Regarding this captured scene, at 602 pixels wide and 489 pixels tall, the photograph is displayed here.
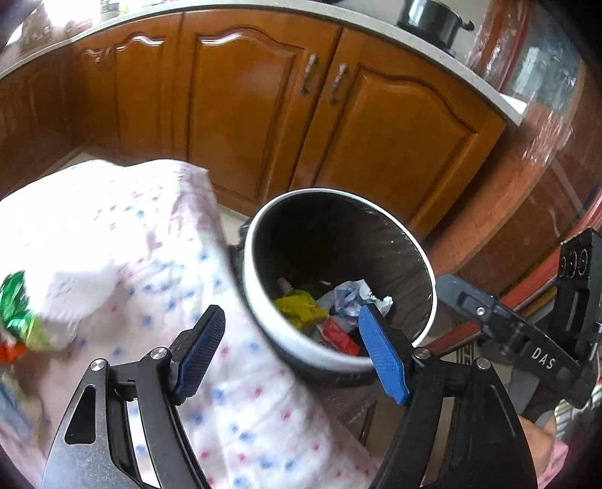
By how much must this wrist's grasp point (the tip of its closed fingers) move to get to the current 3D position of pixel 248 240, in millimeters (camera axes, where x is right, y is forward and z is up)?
(-33, 55, 40)

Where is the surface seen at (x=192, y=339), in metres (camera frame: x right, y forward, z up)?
(-0.039, 0.082, -0.037)

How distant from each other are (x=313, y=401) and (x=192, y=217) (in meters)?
0.199

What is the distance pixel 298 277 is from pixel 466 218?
538mm

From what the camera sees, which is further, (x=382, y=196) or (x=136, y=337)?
(x=382, y=196)

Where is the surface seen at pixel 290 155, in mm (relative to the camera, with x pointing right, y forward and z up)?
(1, 595, 248)

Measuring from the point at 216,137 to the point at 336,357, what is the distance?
0.678m

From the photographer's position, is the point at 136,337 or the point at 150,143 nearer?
the point at 136,337

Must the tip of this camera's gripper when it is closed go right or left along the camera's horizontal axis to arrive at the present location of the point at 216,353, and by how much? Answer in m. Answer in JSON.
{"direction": "left", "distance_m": 0.050}

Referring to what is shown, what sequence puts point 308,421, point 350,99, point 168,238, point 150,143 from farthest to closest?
point 150,143 → point 350,99 → point 168,238 → point 308,421

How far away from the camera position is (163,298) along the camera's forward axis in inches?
6.25

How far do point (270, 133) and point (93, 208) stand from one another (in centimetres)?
48.9

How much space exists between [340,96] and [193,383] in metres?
0.562

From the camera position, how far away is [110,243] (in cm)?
17.0

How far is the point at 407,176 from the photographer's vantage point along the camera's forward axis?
0.522 metres

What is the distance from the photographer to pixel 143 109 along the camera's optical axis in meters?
0.606

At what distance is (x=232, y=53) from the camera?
1.382ft

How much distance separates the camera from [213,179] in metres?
0.748

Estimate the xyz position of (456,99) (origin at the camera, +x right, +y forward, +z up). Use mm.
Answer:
(369, 335, 329)

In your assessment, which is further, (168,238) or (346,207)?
(346,207)

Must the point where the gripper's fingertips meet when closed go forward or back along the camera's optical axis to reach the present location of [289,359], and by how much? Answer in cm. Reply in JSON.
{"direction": "forward", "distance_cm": 3.1}

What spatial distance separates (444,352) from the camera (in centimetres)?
38.7

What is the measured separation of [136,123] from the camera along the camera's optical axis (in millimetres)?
658

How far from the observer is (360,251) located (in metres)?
0.297

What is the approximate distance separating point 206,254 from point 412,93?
518 millimetres

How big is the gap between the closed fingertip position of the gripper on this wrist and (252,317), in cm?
5.9

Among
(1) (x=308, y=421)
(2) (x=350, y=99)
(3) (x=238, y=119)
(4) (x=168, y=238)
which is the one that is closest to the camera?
(1) (x=308, y=421)
